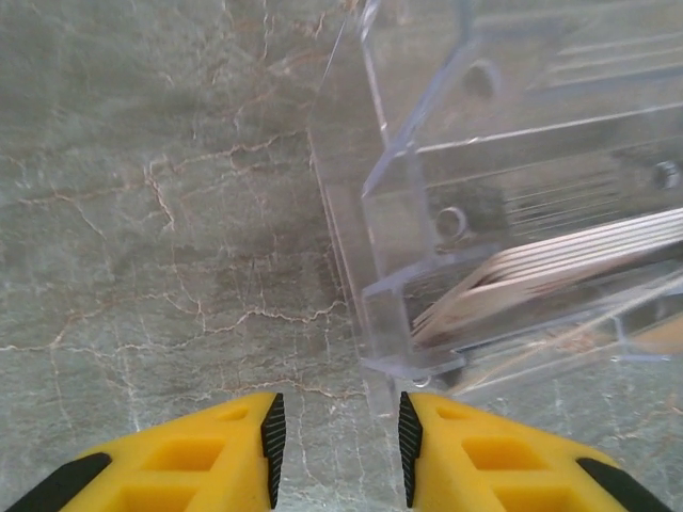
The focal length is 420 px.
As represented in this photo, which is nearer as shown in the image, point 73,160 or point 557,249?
point 557,249

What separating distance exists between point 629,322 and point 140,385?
17.6 centimetres

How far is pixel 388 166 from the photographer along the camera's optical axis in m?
0.133

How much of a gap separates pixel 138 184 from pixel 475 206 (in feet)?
0.350

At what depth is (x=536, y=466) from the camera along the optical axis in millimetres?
62

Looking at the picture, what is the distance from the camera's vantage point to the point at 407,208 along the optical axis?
0.133m

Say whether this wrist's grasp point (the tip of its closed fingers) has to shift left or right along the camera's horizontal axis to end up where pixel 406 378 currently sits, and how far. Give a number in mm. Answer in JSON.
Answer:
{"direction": "right", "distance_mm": 22}

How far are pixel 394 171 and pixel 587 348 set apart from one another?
100 millimetres

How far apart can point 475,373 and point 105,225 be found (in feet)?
0.429

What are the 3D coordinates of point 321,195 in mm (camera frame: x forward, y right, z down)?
(138, -5, -20)

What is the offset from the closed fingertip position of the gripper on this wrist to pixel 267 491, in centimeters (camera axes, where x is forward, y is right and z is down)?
(-1.6, -1.4, 0.9)

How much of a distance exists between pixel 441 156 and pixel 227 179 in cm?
6.9

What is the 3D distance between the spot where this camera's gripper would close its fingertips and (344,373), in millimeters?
45

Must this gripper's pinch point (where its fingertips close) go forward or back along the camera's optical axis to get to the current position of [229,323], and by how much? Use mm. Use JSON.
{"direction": "forward", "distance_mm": 39}

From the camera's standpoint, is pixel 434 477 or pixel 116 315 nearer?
pixel 434 477

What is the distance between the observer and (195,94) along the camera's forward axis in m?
0.131

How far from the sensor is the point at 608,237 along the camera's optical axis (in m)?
0.077

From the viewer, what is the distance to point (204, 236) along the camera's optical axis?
131 mm

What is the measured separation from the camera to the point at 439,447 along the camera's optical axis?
2.60 inches

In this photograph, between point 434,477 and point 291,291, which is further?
point 291,291

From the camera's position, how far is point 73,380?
4.87 inches

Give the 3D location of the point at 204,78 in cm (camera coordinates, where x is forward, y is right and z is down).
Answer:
(13.1, -4.2, -5.6)

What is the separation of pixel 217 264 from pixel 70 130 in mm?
58

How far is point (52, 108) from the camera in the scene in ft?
0.404

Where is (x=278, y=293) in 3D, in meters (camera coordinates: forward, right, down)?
(0.135, -0.019, 0.012)
